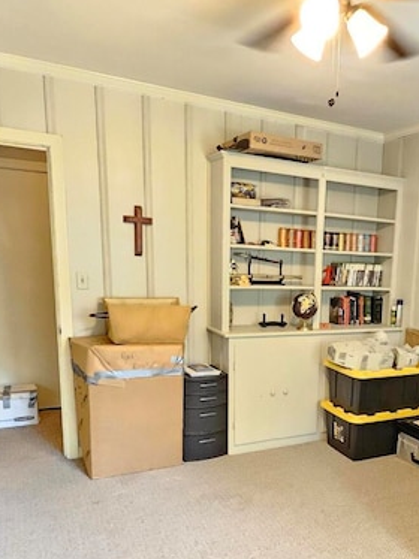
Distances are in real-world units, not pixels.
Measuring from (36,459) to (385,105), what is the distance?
3.47 meters

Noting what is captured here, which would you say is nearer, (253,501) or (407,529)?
(407,529)

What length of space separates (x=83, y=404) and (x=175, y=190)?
163cm

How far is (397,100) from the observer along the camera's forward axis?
11.2 feet

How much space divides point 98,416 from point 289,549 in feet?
4.90

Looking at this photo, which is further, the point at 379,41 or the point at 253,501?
the point at 253,501

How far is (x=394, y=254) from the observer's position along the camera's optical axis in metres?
4.12

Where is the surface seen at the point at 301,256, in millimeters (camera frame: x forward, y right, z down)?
(4168, 795, -165)

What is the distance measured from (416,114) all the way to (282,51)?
142 centimetres

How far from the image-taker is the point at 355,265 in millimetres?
4115

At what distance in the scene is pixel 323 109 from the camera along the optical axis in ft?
12.8

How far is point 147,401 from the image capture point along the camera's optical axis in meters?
3.36

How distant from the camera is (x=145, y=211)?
3.82 m

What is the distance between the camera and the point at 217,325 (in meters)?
3.79

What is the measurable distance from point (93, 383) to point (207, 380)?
73 centimetres

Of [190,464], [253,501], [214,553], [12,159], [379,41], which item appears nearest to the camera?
[379,41]

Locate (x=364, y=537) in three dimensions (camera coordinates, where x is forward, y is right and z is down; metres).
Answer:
(2.38, 0.81, 1.37)

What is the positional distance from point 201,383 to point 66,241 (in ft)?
4.20

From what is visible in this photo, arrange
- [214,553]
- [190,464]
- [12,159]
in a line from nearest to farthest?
[214,553]
[190,464]
[12,159]

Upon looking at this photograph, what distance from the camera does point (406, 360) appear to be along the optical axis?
3531mm

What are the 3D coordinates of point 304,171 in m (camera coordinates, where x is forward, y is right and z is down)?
(3.77, 0.73, -0.77)

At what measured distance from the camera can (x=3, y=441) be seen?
4.05 metres

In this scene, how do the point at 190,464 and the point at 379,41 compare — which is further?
the point at 190,464
